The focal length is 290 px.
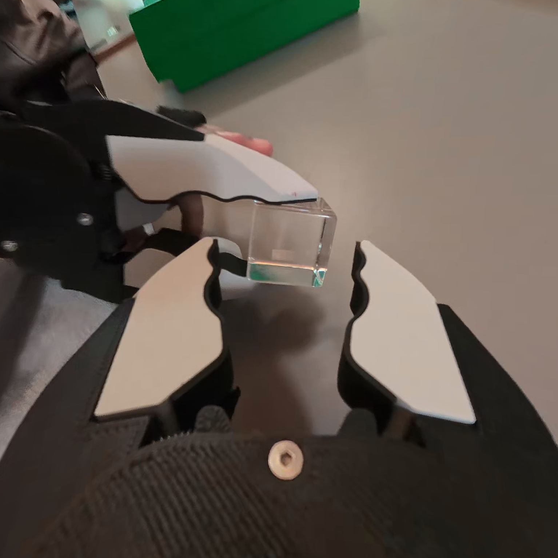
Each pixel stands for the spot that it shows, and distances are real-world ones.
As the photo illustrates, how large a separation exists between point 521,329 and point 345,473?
0.549ft

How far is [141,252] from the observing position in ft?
0.48

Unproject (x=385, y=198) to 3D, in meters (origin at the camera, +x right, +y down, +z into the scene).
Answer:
(0.085, -0.066, 0.226)

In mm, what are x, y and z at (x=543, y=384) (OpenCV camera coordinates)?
(136, 53, 150)

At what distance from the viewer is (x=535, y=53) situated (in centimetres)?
24.0

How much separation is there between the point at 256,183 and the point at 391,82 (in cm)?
25.3

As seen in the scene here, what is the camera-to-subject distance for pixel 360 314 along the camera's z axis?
97 millimetres

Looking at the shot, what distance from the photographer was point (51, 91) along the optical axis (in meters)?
0.75

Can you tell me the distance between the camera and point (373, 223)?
219mm

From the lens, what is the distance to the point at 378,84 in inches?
11.20

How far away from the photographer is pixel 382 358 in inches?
2.95

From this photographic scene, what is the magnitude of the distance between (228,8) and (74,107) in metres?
0.32

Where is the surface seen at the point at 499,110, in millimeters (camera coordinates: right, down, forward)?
(183, -140, 226)

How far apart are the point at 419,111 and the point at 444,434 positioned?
28.3cm

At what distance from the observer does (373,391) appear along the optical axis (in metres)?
0.07

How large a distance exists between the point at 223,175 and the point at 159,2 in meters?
0.32

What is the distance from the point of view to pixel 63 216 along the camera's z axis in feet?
0.44

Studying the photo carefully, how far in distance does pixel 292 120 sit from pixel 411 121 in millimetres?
120
